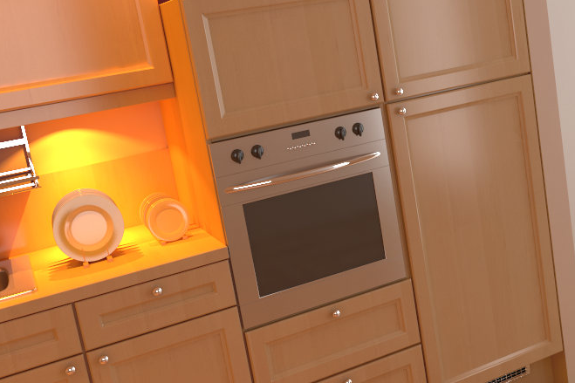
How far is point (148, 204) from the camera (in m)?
2.603
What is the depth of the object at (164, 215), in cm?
249.8
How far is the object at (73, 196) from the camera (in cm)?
249.3
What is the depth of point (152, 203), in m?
2.529
